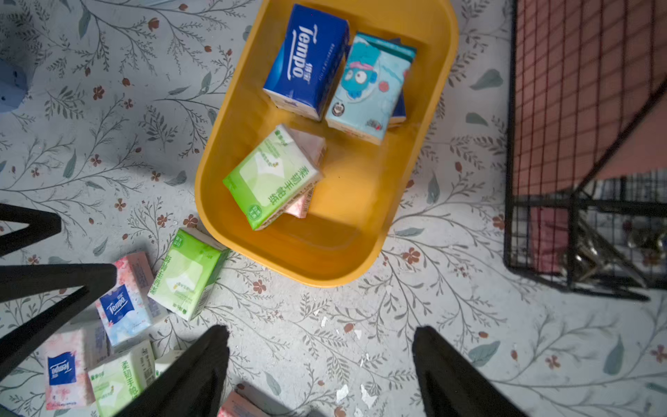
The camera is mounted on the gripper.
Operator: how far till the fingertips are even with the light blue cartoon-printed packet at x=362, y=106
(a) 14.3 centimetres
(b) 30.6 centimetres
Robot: a
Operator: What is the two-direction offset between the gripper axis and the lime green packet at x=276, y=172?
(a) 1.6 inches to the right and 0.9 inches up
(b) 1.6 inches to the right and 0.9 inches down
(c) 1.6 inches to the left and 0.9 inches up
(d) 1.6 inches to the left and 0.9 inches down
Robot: c
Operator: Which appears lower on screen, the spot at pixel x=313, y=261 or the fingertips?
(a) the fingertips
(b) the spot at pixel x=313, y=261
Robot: a
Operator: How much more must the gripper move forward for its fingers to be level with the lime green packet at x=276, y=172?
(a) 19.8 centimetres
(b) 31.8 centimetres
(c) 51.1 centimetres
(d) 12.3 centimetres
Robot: d
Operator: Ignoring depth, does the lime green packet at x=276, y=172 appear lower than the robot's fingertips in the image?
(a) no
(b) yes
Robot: a
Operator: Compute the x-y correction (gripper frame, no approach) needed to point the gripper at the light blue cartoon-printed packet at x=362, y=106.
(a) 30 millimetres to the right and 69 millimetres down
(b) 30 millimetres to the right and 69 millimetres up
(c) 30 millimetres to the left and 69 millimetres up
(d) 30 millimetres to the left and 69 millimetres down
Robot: b
